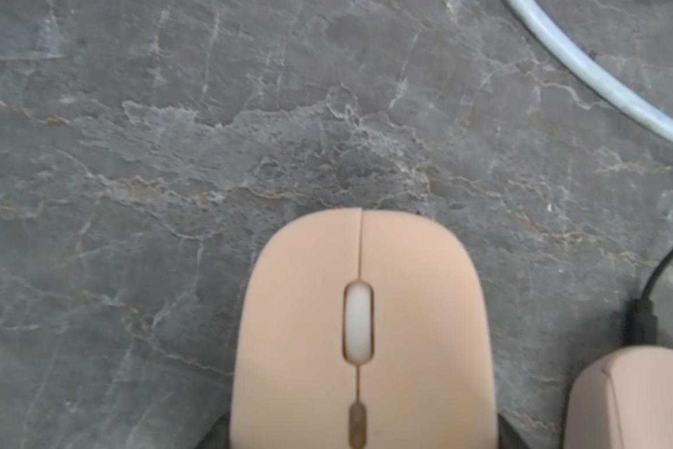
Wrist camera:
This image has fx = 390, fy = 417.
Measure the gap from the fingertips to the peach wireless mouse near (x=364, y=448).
22mm
